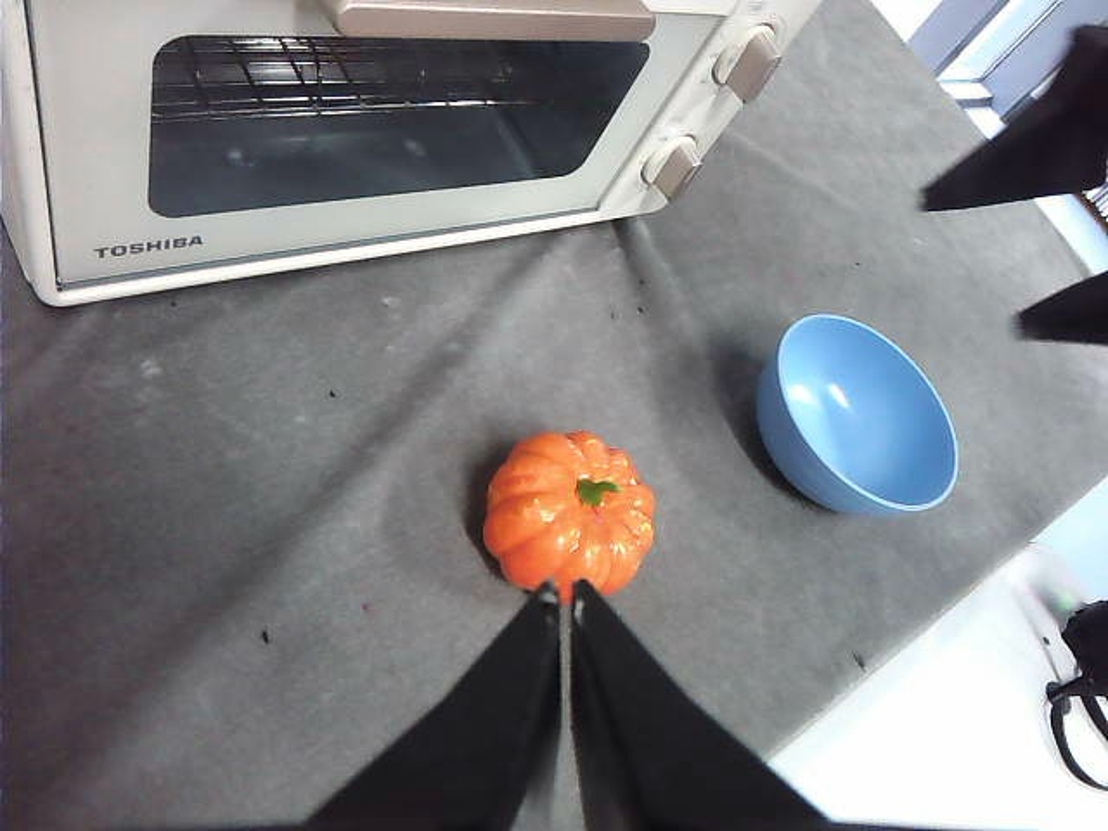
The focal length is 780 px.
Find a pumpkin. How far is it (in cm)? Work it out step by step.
Pixel: (570, 513)
Opposite edges: (485, 515), (655, 515)
Span in the image = 655 - 485 = 170 px
Physical span ~ 8.4 cm
Distance from the camera = focal length * physical span / span in the image = 780 * 8.4 / 170 = 38.5 cm
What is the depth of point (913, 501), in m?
0.465
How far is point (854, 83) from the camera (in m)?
0.813
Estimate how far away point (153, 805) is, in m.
0.277
